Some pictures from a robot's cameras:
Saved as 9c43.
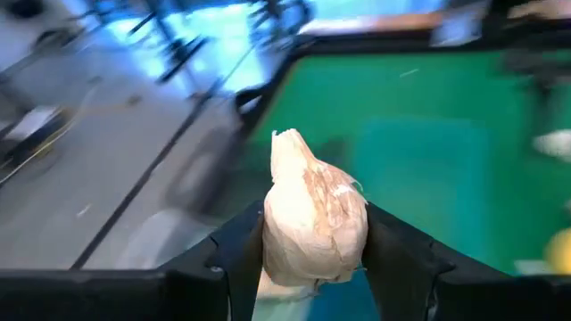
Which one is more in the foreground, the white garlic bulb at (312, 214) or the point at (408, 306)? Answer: The point at (408, 306).
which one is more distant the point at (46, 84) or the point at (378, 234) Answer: The point at (46, 84).
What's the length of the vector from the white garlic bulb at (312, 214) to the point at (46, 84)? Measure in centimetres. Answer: 424.9 centimeters.
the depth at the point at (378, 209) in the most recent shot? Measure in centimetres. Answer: 9.8 centimeters.
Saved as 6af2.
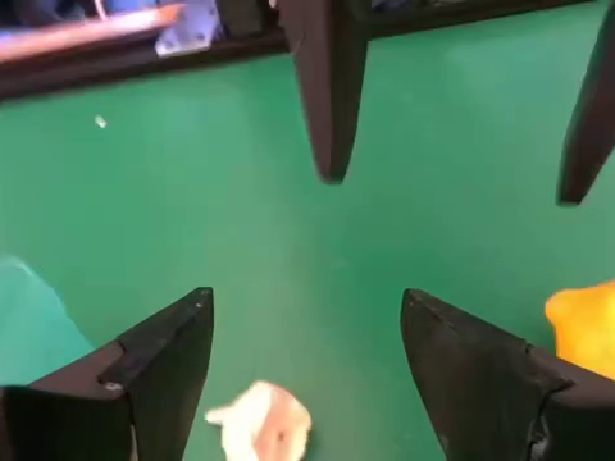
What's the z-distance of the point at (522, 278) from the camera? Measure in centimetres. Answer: 17.9 centimeters.
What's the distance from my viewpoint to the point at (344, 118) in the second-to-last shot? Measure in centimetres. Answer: 46.1 centimeters.
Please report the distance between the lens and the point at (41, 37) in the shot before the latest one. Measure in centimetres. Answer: 353.8 centimeters.
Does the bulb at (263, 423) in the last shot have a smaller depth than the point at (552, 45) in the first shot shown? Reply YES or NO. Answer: YES.
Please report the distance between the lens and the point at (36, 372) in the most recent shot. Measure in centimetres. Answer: 18.4 centimeters.
